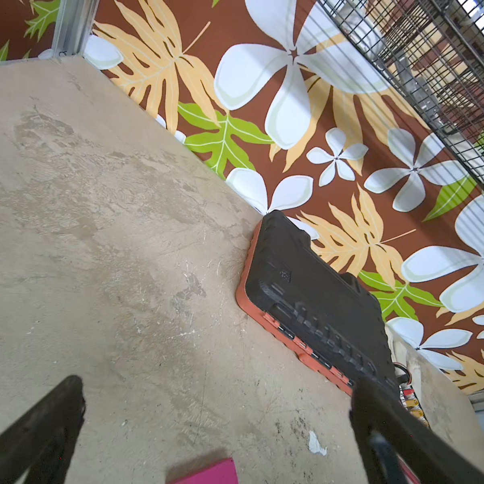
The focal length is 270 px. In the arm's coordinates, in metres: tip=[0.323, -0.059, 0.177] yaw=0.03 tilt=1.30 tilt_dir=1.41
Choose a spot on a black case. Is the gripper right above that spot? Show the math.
Black case: at (320, 303)
Where the gripper would land: (75, 462)
Offset right in the image ≈ 0.249 m
Offset up in the image ≈ 0.175 m
Image right, in the arm's axes = (cos(yaw), sin(yaw)) = (cos(0.03), sin(0.03)) = (1.000, 0.030)
Image up, in the arm's axes = (-sin(yaw), cos(yaw)) = (-0.030, 1.000)
Move = offset right × image right + offset up × image up = 0.249 × (1.000, 0.030) + 0.175 × (-0.030, 1.000) = (0.244, 0.182) m
Target = tip + move = (0.323, -0.059) + (0.244, 0.182) = (0.567, 0.123) m
Distance to move = √(0.244² + 0.182²) = 0.304 m
Lined up (within 0.02 m)? 0.304 ≥ 0.02, so no
